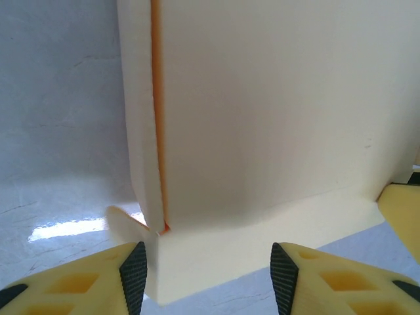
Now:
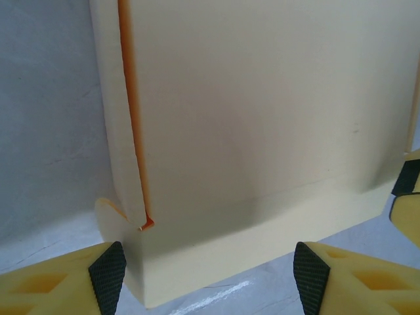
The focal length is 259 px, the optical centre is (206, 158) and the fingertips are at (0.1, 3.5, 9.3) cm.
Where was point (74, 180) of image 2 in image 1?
[56, 146]
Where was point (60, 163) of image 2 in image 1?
[44, 128]
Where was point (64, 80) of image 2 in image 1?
[57, 46]
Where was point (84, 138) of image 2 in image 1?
[71, 108]
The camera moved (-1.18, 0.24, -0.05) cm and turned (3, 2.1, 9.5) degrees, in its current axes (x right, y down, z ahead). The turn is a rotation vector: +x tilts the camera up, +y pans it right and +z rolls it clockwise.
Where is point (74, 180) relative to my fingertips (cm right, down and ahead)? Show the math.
In image 1: (56, 146)
Lens distortion: small
With the camera's turn undone = (56, 146) rotated by (-3, -2.1, -9.5) degrees = (44, 186)
Shift in x = 44 - 74 = -30 px
Pixels from centre = 44 - 206 = -162 px
Depth = (focal length * move right - pixels from centre * move ahead) / shift = (259 * (-1.18) - (-162) * (-0.05)) / (-30) = (-305.62 - 8.1) / (-30) = -313.72 / (-30) = 10.5 cm
Right of the camera = (x - centre x) * depth / focal length = (74 - 206) * 10.5 / 259 = -5.4 cm
Down from the camera = (y - centre y) * depth / focal length = (180 - 158) * 10.5 / 259 = 0.9 cm
From the fingertips = (right, down, depth) - fingertips = (-5.4, 0.9, 10.5) - (0.1, 3.5, 9.3) = (-5.5, -2.6, 1.2) cm
Is that point where the fingertips would close? no
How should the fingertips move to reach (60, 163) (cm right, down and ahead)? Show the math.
In image 1: (44, 128)
Lens distortion: small
With the camera's turn undone = (44, 128) rotated by (-3, -2.1, -9.5) degrees = (29, 170)
Shift in x = 29 - 60 = -31 px
Pixels from centre = 29 - 206 = -177 px
Depth = (focal length * move right - pixels from centre * move ahead) / shift = (259 * (-1.18) - (-177) * (-0.05)) / (-31) = (-305.62 - 8.85) / (-31) = -314.47 / (-31) = 10.1 cm
Right of the camera = (x - centre x) * depth / focal length = (60 - 206) * 10.1 / 259 = -5.7 cm
Down from the camera = (y - centre y) * depth / focal length = (163 - 158) * 10.1 / 259 = 0.2 cm
From the fingertips = (right, down, depth) - fingertips = (-5.7, 0.2, 10.1) - (0.1, 3.5, 9.3) = (-5.8, -3.3, 0.8) cm
Is that point where the fingertips would close? no
